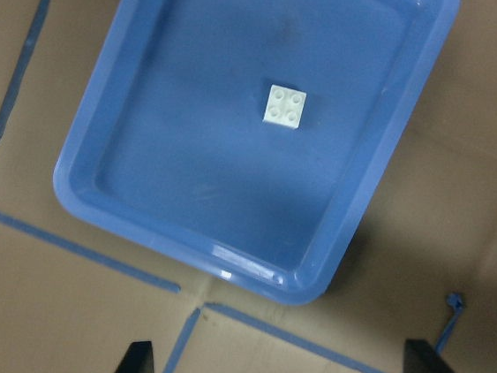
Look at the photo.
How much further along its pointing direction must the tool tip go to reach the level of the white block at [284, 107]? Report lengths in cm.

About 22.0cm.

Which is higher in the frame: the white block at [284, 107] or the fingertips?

In the frame, the white block at [284, 107] appears higher than the fingertips.

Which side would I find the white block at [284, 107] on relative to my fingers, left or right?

The answer is right.

